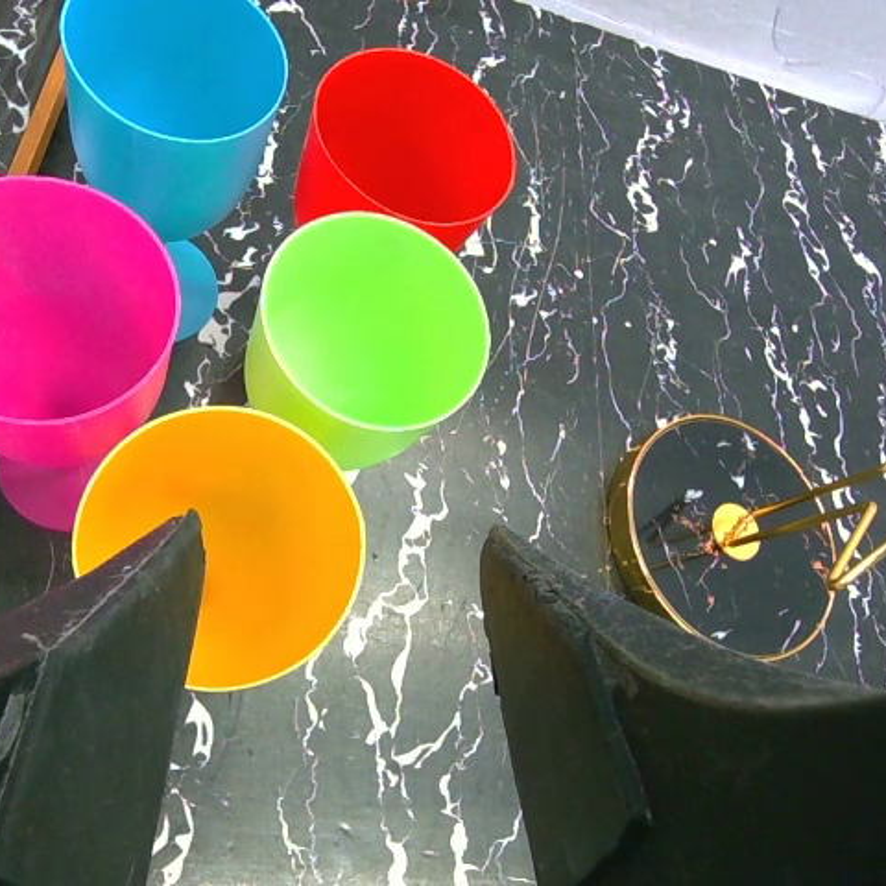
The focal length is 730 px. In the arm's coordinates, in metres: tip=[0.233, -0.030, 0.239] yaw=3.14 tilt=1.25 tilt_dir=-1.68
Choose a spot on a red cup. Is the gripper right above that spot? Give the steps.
Red cup: pixel (410, 143)
Where the gripper would land: (243, 614)
Error right in the picture ~ 0.061 m
Error up in the picture ~ 0.209 m
Picture right, in the arm's axes = (cos(yaw), sin(yaw)) = (cos(3.14), sin(3.14)) = (-1.000, 0.002)
Picture up, in the arm's axes = (-sin(yaw), cos(yaw)) = (-0.002, -1.000)
Move = error right * picture right + error up * picture up = 0.061 * (-1.000, 0.002) + 0.209 * (-0.002, -1.000) = (-0.061, -0.209) m
New position = tip + move = (0.233, -0.030) + (-0.061, -0.209) = (0.172, -0.239) m
Distance to move = sqrt((-0.061)**2 + (-0.209)**2) = 0.218 m
Lined up (within 0.02 m)? 0.218 >= 0.02, so no
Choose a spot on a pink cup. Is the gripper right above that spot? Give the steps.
Pink cup: pixel (34, 294)
Where the gripper would land: (243, 614)
Error right in the picture ~ -0.085 m
Error up in the picture ~ 0.112 m
Picture right, in the arm's axes = (cos(yaw), sin(yaw)) = (cos(3.14), sin(3.14)) = (-1.000, 0.002)
Picture up, in the arm's axes = (-sin(yaw), cos(yaw)) = (-0.002, -1.000)
Move = error right * picture right + error up * picture up = -0.085 * (-1.000, 0.002) + 0.112 * (-0.002, -1.000) = (0.085, -0.112) m
New position = tip + move = (0.233, -0.030) + (0.085, -0.112) = (0.318, -0.142) m
Distance to move = sqrt(0.085**2 + (-0.112)**2) = 0.141 m
Lined up (within 0.02 m)? 0.141 >= 0.02, so no
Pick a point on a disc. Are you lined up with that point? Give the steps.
Disc: pixel (702, 471)
Where the gripper would land: (243, 614)
Error right in the picture ~ 0.297 m
Error up in the picture ~ 0.111 m
Picture right, in the arm's axes = (cos(yaw), sin(yaw)) = (cos(3.14), sin(3.14)) = (-1.000, 0.002)
Picture up, in the arm's axes = (-sin(yaw), cos(yaw)) = (-0.002, -1.000)
Move = error right * picture right + error up * picture up = 0.297 * (-1.000, 0.002) + 0.111 * (-0.002, -1.000) = (-0.297, -0.110) m
New position = tip + move = (0.233, -0.030) + (-0.297, -0.110) = (-0.064, -0.140) m
Distance to move = sqrt((-0.297)**2 + (-0.110)**2) = 0.317 m
Lined up (within 0.02 m)? 0.317 >= 0.02, so no
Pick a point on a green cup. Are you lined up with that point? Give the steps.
Green cup: pixel (370, 342)
Where the gripper would land: (243, 614)
Error right in the picture ~ 0.047 m
Error up in the picture ~ 0.114 m
Picture right, in the arm's axes = (cos(yaw), sin(yaw)) = (cos(3.14), sin(3.14)) = (-1.000, 0.002)
Picture up, in the arm's axes = (-sin(yaw), cos(yaw)) = (-0.002, -1.000)
Move = error right * picture right + error up * picture up = 0.047 * (-1.000, 0.002) + 0.114 * (-0.002, -1.000) = (-0.047, -0.114) m
New position = tip + move = (0.233, -0.030) + (-0.047, -0.114) = (0.186, -0.144) m
Distance to move = sqrt((-0.047)**2 + (-0.114)**2) = 0.123 m
Lined up (within 0.02 m)? 0.123 >= 0.02, so no
